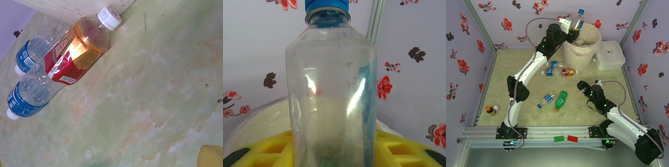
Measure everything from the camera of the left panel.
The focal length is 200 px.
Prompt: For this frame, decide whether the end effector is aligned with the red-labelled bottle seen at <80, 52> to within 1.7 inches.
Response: Yep.

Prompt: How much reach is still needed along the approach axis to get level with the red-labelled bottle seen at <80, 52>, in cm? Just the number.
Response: 18.8

